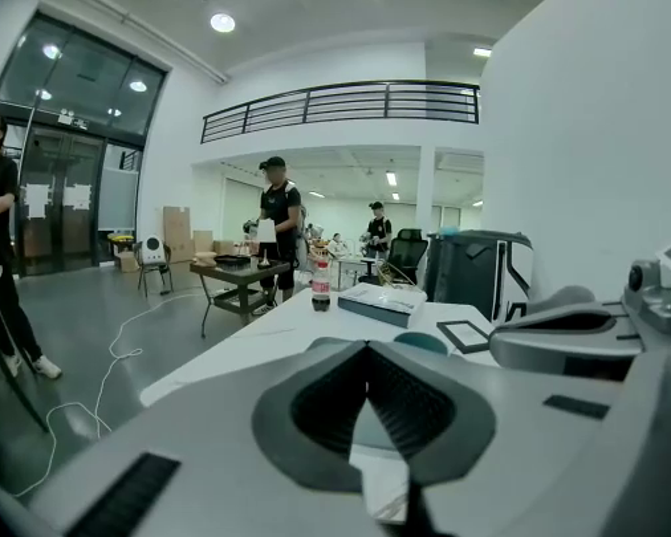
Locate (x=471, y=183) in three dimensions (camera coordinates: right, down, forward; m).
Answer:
(3.075, -1.890, 3.634)

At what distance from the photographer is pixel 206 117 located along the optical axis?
3.907 metres

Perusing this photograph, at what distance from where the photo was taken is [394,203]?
5684 millimetres

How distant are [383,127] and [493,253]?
2.564 metres

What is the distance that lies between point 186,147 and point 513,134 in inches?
249.89

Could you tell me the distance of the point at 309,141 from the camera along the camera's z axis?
9.883ft

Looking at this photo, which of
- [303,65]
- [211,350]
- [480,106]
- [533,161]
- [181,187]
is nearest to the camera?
[211,350]

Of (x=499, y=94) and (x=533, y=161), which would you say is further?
(x=499, y=94)

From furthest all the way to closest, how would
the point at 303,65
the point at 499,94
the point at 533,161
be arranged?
the point at 303,65 → the point at 499,94 → the point at 533,161

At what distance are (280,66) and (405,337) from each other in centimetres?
565.3

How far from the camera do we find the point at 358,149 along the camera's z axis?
9.535 ft

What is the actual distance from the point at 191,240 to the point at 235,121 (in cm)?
306.5

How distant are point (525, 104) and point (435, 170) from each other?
2373mm

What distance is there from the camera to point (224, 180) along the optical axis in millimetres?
5214

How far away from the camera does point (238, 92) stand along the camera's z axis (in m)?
3.652

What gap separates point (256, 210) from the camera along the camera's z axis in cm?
671.6

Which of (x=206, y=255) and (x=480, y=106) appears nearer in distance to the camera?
(x=206, y=255)

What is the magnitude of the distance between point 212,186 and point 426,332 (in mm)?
6246

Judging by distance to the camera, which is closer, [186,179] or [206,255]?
[206,255]

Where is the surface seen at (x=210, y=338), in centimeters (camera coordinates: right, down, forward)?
(-111.6, 64.0, 164.7)

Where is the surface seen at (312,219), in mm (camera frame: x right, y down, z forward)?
(-831, -1698, 6827)

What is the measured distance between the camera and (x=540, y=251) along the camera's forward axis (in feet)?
3.605

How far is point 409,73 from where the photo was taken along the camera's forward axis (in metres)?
2.383
